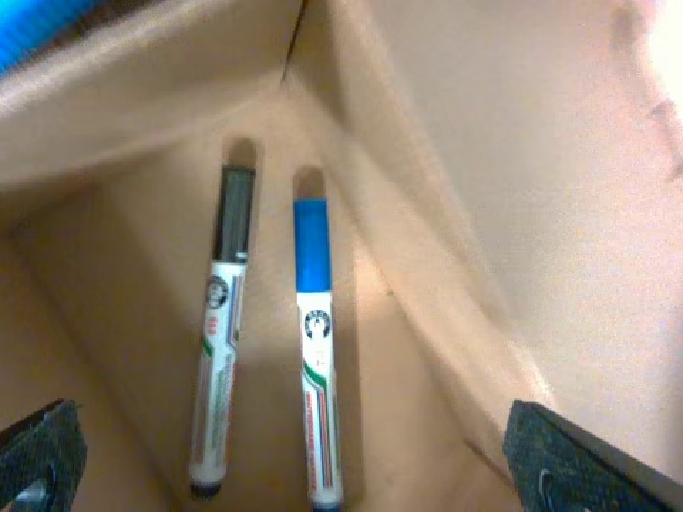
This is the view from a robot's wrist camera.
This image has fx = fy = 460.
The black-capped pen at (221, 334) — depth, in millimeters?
188 mm.
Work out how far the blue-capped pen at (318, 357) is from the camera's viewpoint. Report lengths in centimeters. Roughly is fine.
Depth: 19 cm.
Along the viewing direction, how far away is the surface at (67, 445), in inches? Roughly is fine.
Roughly 3 in.
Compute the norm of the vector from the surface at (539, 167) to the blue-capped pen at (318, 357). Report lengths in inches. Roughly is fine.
Around 5 in.
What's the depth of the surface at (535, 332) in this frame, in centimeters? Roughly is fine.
Looks like 23 cm.
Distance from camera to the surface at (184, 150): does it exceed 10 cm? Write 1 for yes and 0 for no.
1
